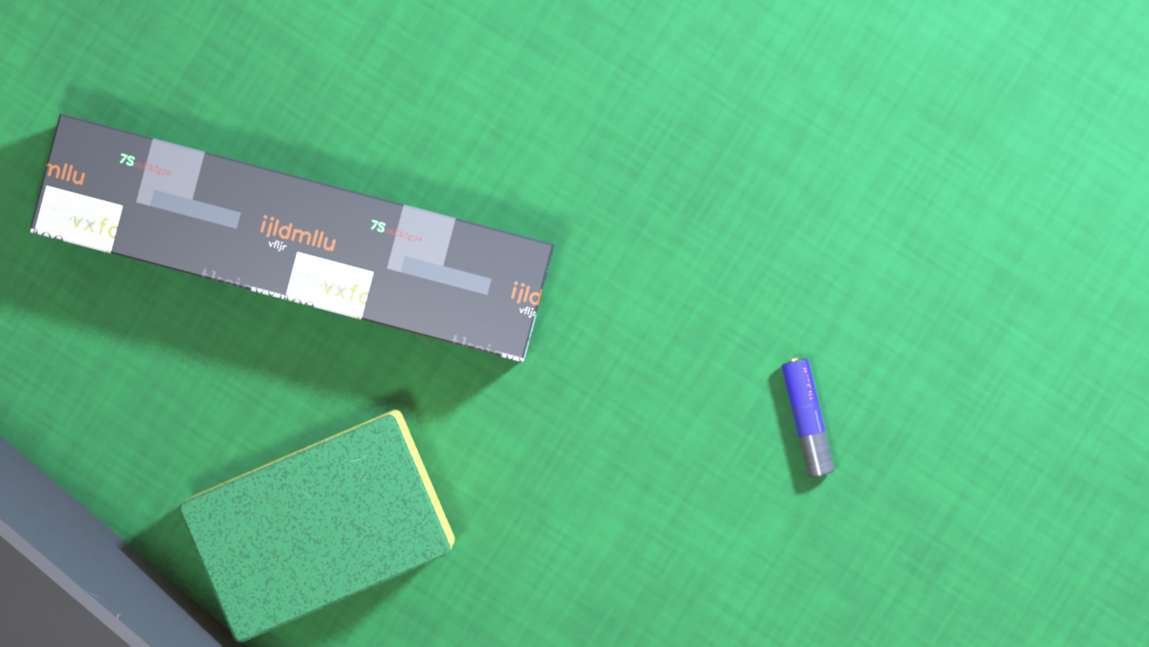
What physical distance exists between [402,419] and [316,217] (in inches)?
3.37

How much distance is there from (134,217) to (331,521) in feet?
0.438

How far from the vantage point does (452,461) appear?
1.038 meters

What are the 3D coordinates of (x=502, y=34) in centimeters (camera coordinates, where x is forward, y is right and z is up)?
(103.6, -2.7, 11.0)

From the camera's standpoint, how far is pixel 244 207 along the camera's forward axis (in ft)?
3.289

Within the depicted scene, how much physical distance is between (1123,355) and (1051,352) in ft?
0.090

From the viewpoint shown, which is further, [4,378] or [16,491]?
[4,378]

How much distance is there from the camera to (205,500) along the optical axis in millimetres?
999

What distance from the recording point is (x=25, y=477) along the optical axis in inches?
39.62

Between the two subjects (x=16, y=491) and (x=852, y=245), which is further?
(x=852, y=245)

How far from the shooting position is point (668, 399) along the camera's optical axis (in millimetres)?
1038

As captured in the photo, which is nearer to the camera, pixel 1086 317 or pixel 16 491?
pixel 16 491

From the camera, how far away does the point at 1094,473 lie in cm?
103.9

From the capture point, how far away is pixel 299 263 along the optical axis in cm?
100.3

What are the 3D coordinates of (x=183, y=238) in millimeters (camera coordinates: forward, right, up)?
(1003, -144, 31)

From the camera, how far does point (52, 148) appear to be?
1.002 meters
